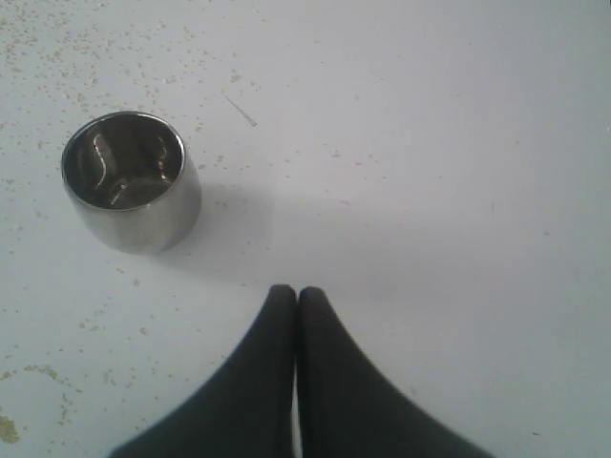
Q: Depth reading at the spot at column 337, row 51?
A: 46.3 centimeters
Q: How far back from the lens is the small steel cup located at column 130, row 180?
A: 35.5 centimeters
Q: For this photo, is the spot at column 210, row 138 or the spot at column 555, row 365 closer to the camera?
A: The spot at column 555, row 365
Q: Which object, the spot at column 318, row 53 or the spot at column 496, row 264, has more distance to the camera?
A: The spot at column 318, row 53
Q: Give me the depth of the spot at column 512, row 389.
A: 31.5 centimeters
